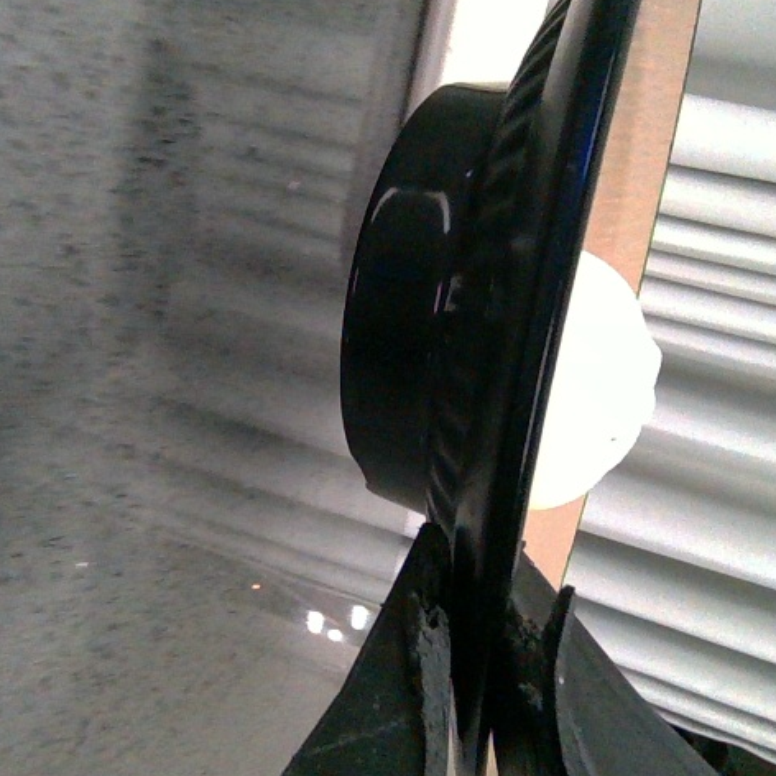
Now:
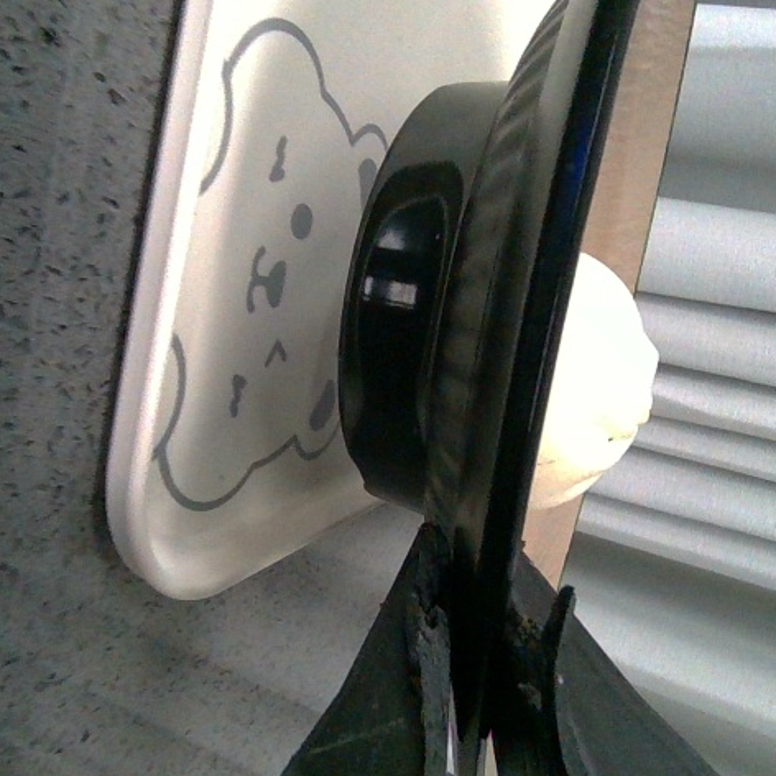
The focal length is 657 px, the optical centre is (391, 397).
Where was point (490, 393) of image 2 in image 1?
on the gripper
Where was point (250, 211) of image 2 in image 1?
hidden
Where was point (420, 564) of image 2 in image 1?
on the gripper
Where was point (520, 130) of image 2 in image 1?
on the gripper
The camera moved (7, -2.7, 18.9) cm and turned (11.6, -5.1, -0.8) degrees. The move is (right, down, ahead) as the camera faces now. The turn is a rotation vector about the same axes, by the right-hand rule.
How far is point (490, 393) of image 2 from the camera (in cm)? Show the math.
In image 1: it moves with the camera, so can't triangulate
Depth by eye: about 7.1 cm
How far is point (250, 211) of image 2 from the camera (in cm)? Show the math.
In image 1: hidden, so can't triangulate
Depth by eye: about 14.2 cm
